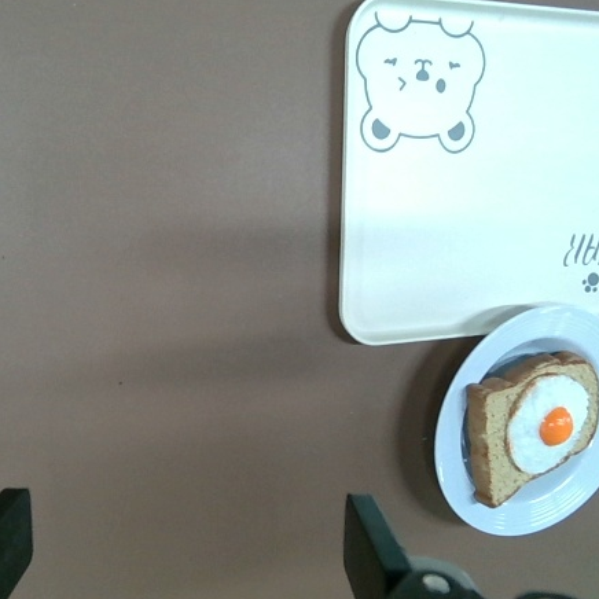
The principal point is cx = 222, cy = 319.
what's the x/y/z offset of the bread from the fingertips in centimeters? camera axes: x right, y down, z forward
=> [23.7, 0.4, 27.7]
